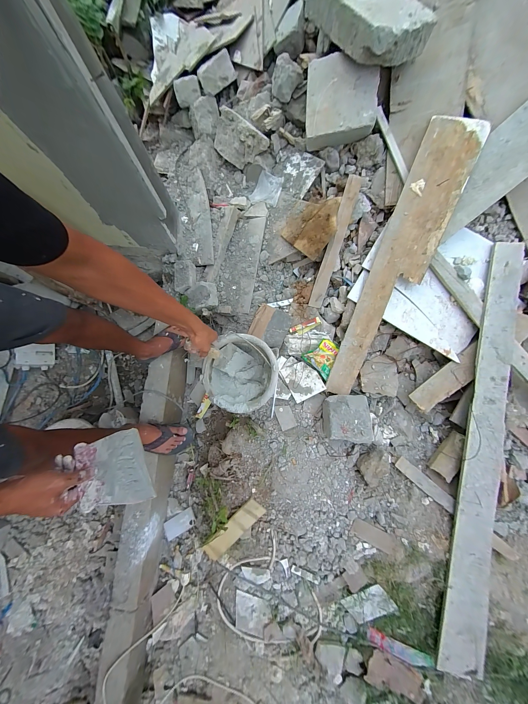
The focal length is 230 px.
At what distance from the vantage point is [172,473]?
1052 millimetres

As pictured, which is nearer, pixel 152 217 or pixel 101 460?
pixel 101 460

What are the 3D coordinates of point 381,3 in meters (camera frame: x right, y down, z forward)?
(0.329, -0.973, 0.638)

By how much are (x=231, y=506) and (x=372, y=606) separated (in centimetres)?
59.1

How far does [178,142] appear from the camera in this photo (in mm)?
1074

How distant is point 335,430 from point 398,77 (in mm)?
1180

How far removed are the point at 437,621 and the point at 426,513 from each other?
36.2 centimetres

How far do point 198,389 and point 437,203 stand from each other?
3.790ft

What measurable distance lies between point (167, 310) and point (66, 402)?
1054 millimetres

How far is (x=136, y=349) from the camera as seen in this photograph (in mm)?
838

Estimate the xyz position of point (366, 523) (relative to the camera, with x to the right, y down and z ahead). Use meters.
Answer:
(0.377, 0.629, 0.838)

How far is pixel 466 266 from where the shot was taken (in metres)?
0.797

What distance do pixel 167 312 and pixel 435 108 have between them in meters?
1.037

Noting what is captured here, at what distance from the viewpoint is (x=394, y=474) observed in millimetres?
862

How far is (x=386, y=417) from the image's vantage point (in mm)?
905

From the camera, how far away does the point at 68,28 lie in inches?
16.95

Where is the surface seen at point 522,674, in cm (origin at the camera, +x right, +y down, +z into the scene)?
(89.2, 111.4, 78.8)

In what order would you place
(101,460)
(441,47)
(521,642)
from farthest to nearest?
(521,642)
(441,47)
(101,460)

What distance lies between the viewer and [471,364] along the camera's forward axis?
0.803 meters

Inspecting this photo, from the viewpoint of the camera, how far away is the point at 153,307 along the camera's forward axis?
435mm

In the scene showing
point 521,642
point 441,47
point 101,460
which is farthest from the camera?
point 521,642

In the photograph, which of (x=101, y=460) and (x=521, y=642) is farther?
(x=521, y=642)
